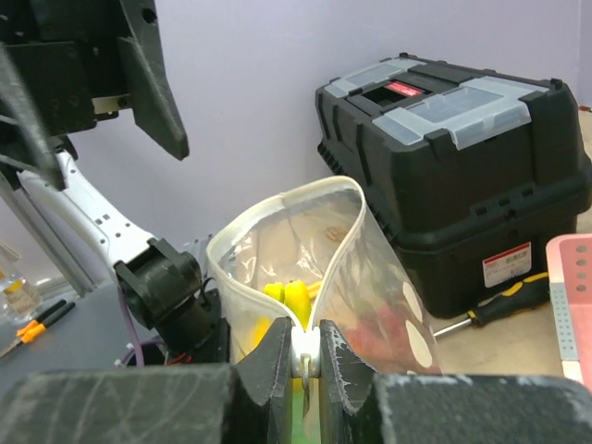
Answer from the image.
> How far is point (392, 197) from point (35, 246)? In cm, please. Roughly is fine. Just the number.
77
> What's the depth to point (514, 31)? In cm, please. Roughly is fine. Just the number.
70
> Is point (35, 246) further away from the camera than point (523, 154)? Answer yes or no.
yes
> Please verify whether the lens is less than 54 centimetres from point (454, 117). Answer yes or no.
yes
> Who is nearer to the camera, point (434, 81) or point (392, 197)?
point (392, 197)
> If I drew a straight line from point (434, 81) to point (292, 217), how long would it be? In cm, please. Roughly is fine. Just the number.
37
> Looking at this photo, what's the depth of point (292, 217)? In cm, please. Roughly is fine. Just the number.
21
